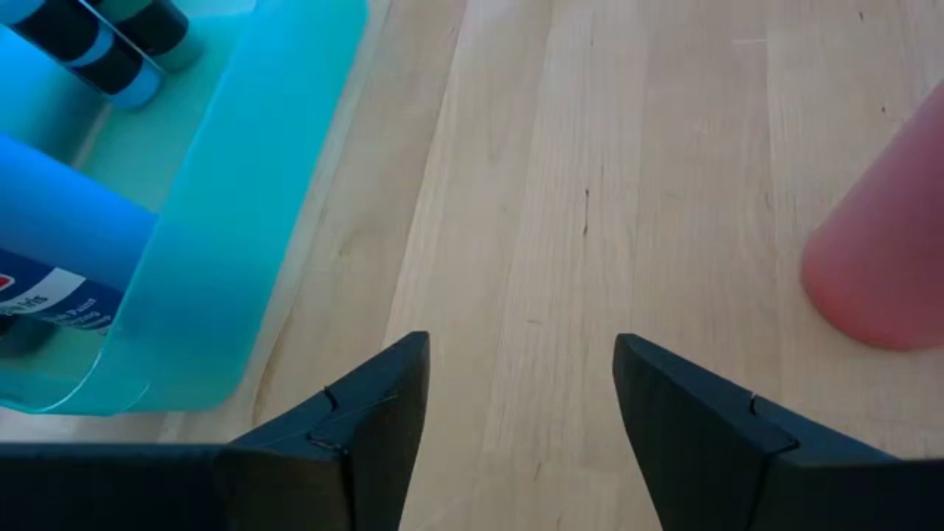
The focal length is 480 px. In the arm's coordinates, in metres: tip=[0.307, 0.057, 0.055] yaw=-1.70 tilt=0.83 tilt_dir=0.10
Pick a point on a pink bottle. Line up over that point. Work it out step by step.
Pink bottle: pixel (882, 252)
Going straight down, the gripper lands at: (551, 403)
Offset right in the image ≈ 0.091 m
Offset up in the image ≈ 0.025 m
Image right, in the arm's axes = (cos(yaw), sin(yaw)) = (cos(-1.70), sin(-1.70)) = (-0.129, -0.992)
Image up, in the arm's axes = (-sin(yaw), cos(yaw)) = (0.992, -0.129)
Move = offset right × image right + offset up × image up = 0.091 × (-0.129, -0.992) + 0.025 × (0.992, -0.129) = (0.013, -0.093) m
New position = tip + move = (0.307, 0.057) + (0.013, -0.093) = (0.320, -0.036) m
Distance to move = √(0.013² + (-0.093)²) = 0.094 m
Lined up before moving (within 0.02 m)? 0.094 ≥ 0.02, so no
